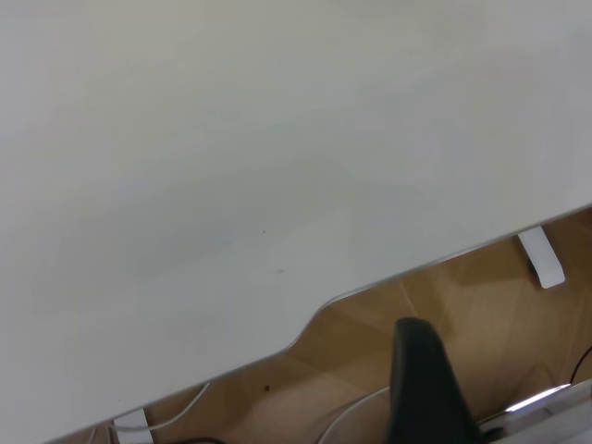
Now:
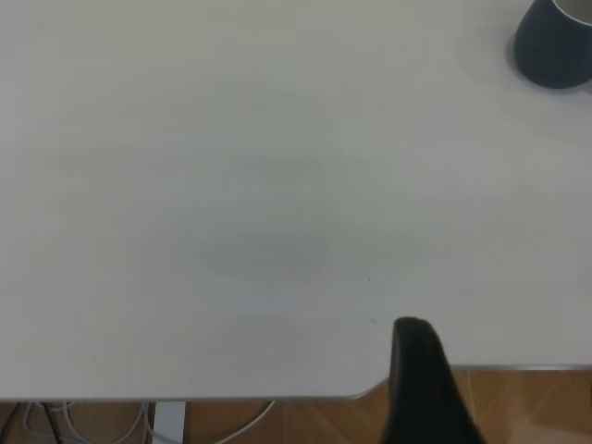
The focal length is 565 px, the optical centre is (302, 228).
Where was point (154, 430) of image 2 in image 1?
[116, 425]
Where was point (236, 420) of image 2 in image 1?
hidden
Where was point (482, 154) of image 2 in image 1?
[336, 66]
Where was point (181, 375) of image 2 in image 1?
[107, 393]
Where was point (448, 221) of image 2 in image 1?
[324, 146]
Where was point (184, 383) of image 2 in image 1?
[113, 400]
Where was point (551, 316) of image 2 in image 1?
[444, 207]
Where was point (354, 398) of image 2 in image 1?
[288, 349]
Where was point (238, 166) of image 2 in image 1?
[90, 156]
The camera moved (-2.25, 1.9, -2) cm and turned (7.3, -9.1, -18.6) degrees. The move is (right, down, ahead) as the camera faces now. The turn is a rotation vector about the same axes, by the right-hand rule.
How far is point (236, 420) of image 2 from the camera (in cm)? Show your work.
Match in image 1: hidden, so can't triangulate
Estimated depth ≈ 135.2 cm
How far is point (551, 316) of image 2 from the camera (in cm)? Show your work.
Match in image 1: (444, 207)
Lens distortion: small
With the camera's turn undone = (444, 207) rotated by (-7.3, 9.1, 18.6) degrees = (532, 343)
Parallax in y = 343 - 316 = 27 px
Pixels from centre = 343 - 228 = 115 px
Depth = (focal length · move down - pixels from centre · move ahead) / parallax = (565 · 1.9 - 115 · (-2)) / 27 = (1073.5 - (-230)) / 27 = 1303.5 / 27 = 48.3 cm
